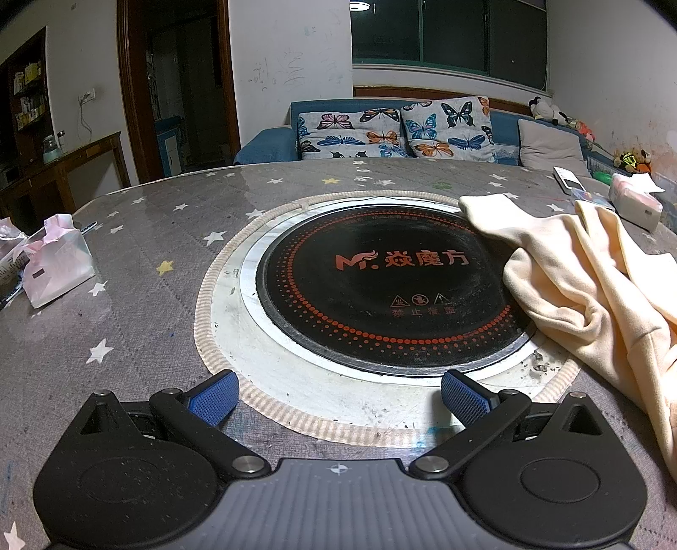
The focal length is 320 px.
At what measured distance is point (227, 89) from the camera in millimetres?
1627

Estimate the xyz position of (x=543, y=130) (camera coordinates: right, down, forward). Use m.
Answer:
(1.456, -1.194, 1.664)

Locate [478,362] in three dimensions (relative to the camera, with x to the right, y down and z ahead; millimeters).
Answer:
(80, 37, 166)

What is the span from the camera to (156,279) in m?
0.241

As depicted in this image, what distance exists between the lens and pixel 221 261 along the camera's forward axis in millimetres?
259

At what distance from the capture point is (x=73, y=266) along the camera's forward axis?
23.2 centimetres

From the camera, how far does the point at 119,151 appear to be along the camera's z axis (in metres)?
1.726

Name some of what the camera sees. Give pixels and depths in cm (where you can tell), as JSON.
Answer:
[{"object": "pink tissue pack", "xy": [55, 271]}, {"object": "black round hob", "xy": [389, 288], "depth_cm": 22.5}, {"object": "cream garment", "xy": [593, 296], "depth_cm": 16.3}, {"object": "grey star-patterned tablecloth", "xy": [140, 339], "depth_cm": 18.4}]

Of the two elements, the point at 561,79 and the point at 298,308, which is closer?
the point at 298,308

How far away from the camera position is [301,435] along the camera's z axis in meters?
0.134

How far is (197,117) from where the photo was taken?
2.829m

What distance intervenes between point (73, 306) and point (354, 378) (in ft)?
0.857

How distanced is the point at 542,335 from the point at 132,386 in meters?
0.261

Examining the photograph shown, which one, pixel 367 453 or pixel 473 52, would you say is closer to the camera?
pixel 367 453

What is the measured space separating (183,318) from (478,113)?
2.102 meters

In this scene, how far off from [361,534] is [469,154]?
2.053 meters

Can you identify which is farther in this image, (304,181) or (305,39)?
(305,39)

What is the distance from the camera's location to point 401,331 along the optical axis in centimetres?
19.1
